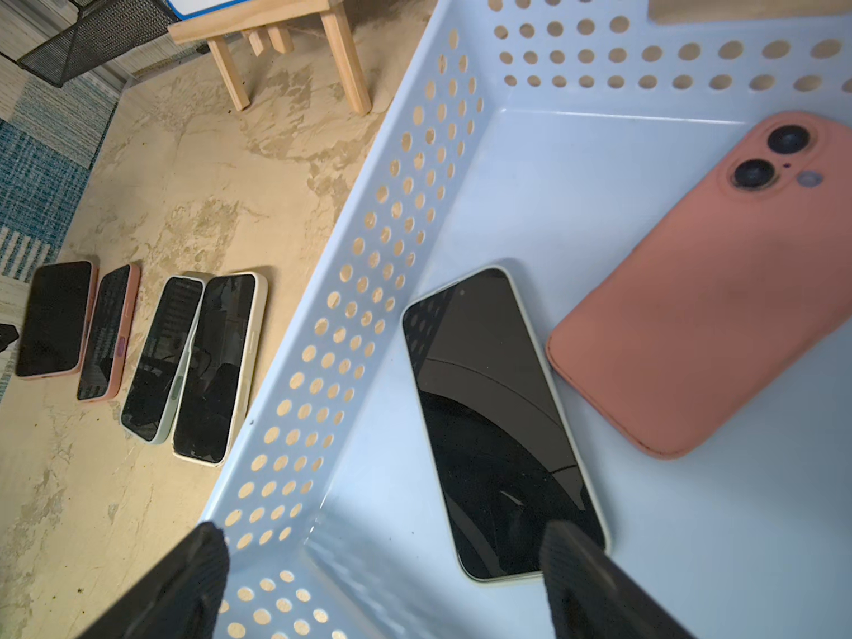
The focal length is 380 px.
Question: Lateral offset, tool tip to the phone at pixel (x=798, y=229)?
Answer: Right 17.6 centimetres.

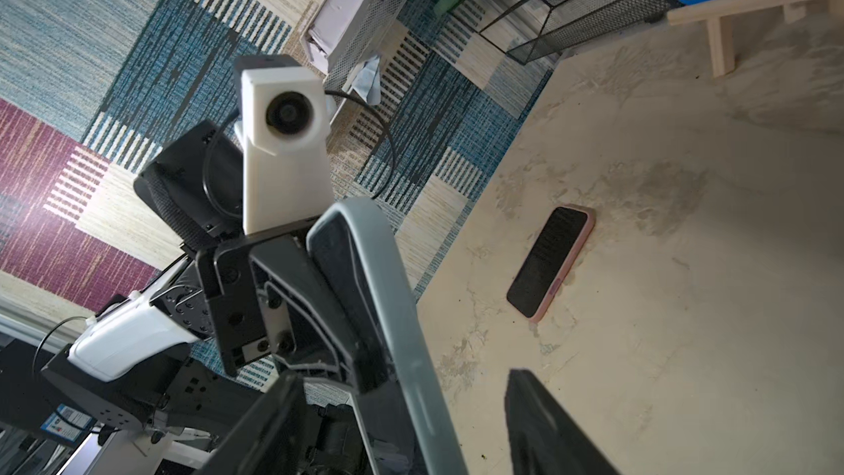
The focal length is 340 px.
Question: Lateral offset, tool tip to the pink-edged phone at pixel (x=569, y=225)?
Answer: Right 21.8 centimetres.

